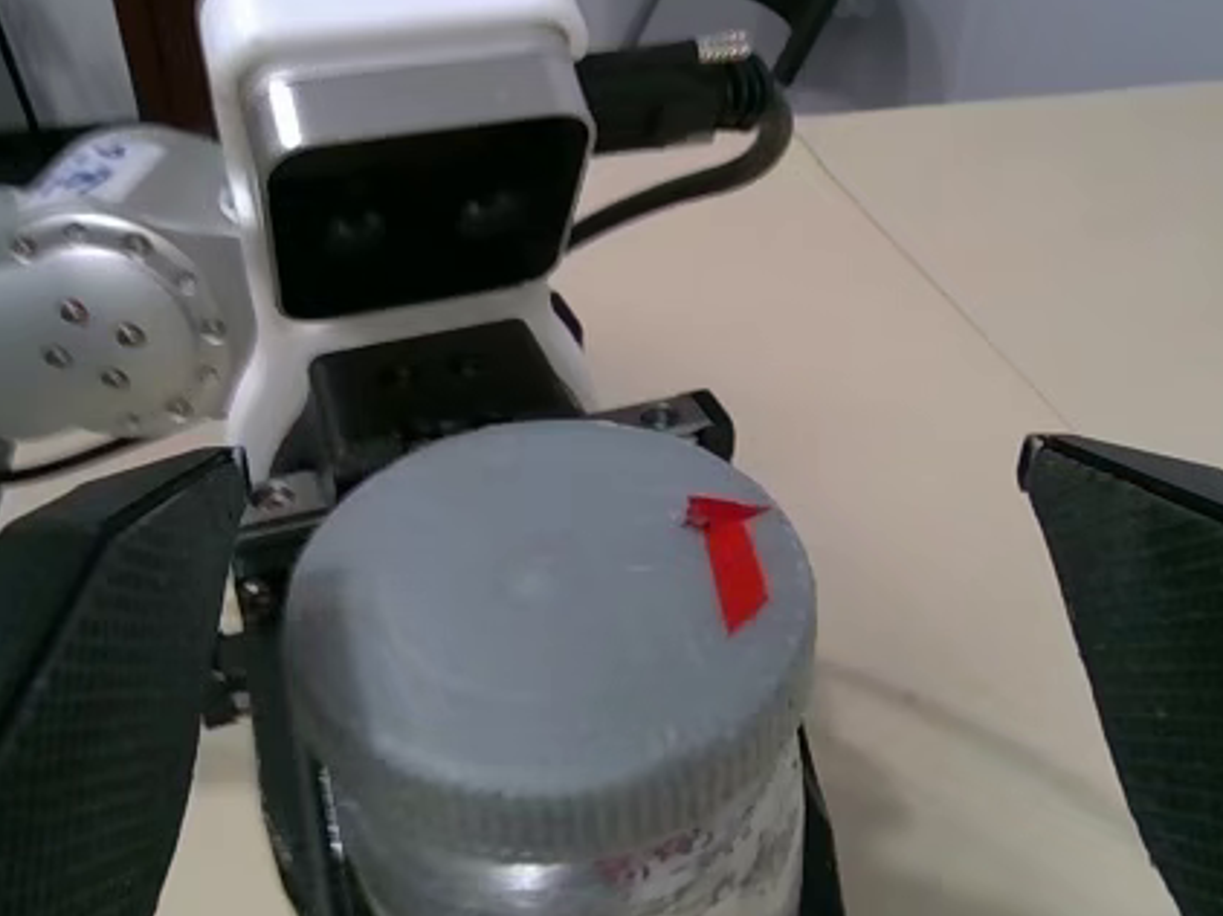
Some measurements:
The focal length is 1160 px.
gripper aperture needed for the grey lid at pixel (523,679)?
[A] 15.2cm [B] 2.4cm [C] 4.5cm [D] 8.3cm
[C]

